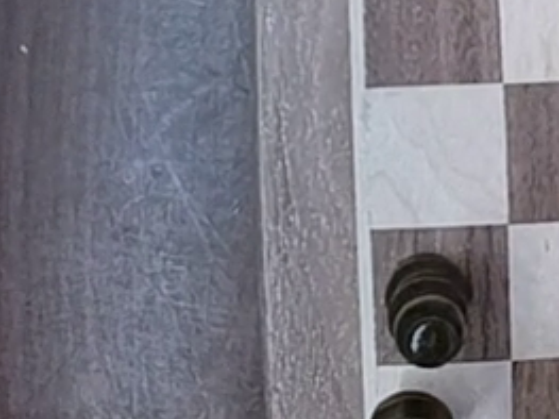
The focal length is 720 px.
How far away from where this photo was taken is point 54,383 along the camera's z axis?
199 millimetres

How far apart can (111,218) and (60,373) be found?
0.048 meters

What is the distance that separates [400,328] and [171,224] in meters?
0.087

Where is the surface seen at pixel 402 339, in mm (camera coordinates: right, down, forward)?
(20, 22, 118)

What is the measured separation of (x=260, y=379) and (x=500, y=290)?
0.070 meters

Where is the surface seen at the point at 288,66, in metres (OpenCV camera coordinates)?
(0.002, -0.031, 0.156)

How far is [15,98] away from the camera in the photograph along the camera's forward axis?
0.196 m

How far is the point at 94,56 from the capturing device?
0.190m

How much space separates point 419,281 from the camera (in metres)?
0.138

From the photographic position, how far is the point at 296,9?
15.5cm

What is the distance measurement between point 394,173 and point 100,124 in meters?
0.083

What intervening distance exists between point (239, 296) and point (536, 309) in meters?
0.076

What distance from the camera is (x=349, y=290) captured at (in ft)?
0.516

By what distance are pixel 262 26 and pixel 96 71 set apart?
0.187ft

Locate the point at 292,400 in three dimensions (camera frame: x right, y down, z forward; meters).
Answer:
(0.002, 0.044, 0.162)

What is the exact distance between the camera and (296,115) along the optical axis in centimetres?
15.7

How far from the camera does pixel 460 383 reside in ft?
0.505

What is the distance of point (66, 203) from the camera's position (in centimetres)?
19.4
